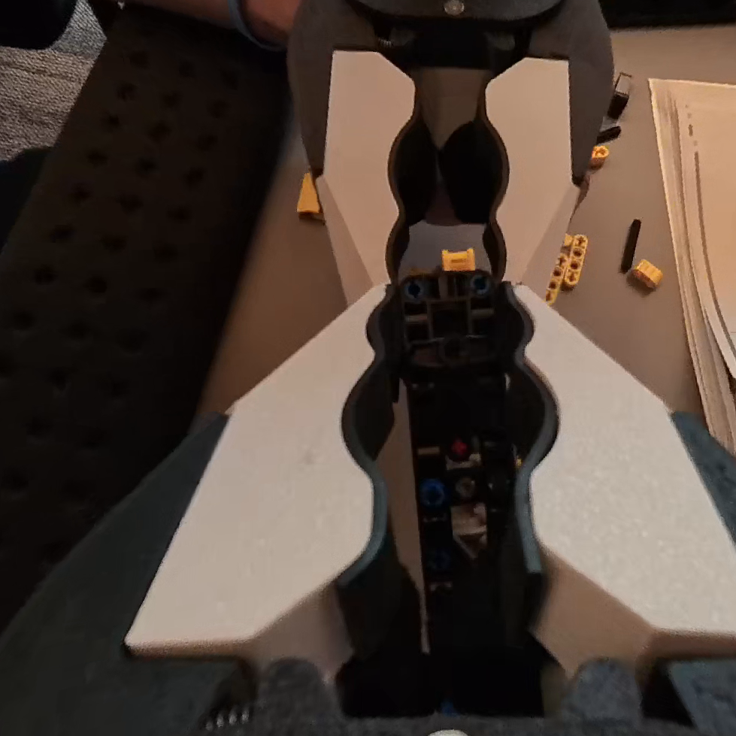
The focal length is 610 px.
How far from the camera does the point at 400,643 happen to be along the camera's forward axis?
25.1cm

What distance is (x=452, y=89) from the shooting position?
7.70 inches

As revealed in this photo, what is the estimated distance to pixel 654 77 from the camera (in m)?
0.35

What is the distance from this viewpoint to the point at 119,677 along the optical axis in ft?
0.21

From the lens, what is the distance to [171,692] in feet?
0.21

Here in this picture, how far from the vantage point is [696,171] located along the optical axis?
0.32 m

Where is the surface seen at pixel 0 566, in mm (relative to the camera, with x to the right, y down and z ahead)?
(-132, 73, 252)

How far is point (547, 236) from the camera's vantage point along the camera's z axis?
0.520ft

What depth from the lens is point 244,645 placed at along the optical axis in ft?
0.22

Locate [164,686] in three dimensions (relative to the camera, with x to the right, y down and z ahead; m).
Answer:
(-0.019, 0.031, 0.064)

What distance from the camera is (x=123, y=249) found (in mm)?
294
